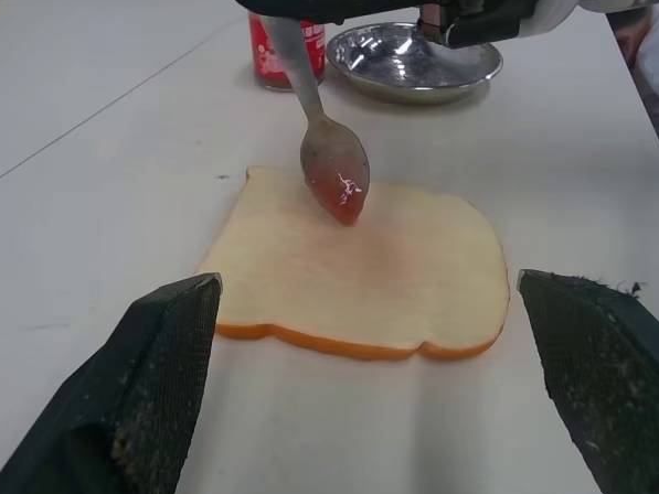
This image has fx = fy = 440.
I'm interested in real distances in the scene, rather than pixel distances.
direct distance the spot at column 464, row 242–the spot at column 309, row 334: 9 centimetres
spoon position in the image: column 327, row 146
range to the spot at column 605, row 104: 34 centimetres
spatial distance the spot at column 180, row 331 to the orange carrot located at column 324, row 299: Not found
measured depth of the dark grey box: Not in this picture
